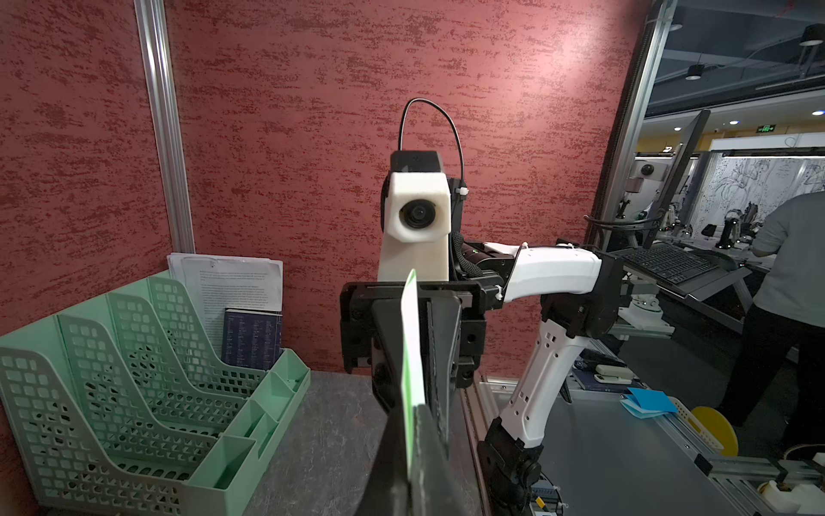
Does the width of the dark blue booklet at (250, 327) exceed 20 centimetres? no
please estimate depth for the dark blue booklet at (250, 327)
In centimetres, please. roughly 68.7 centimetres
